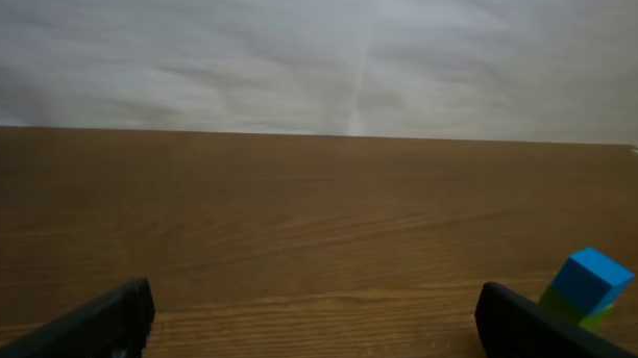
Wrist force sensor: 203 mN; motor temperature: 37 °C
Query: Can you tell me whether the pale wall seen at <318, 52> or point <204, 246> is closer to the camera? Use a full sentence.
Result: Of the pale wall seen at <318, 52> and point <204, 246>, the one in front from the camera's view is point <204, 246>.
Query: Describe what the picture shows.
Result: Two dark gripper fingers reach over a brown wooden surface, with a blue block on a green one at the right and a pale, slightly creased backdrop behind.
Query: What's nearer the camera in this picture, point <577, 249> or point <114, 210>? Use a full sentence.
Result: Of the two, point <577, 249> and point <114, 210>, the one nearest the camera is point <114, 210>.
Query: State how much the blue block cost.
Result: I can't tell what the blue block cost from a photo.
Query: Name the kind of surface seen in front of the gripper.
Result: A brown wood-grain surface
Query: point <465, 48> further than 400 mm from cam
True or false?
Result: true
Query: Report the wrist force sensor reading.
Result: 203 mN
